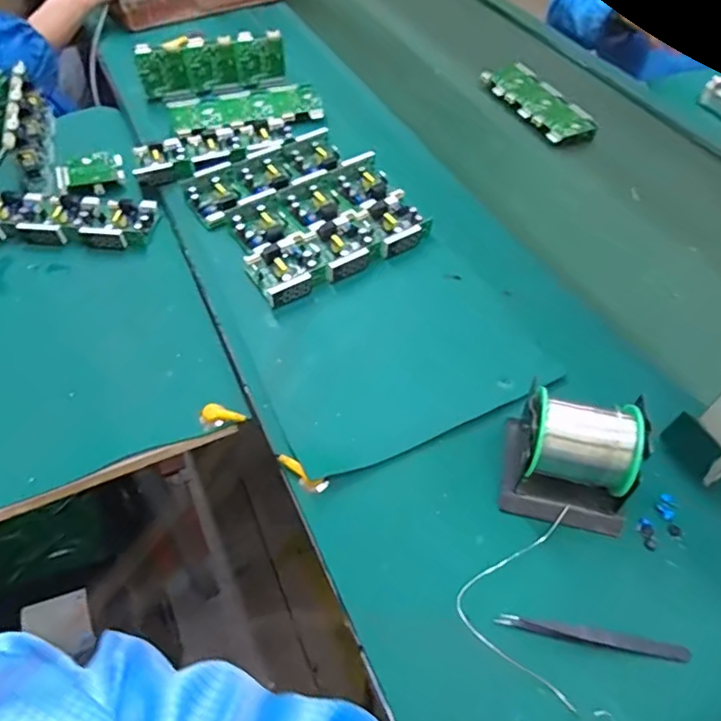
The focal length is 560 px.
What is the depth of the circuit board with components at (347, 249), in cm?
61.3
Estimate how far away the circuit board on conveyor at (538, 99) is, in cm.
81.0
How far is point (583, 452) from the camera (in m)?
0.39
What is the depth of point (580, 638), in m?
0.38
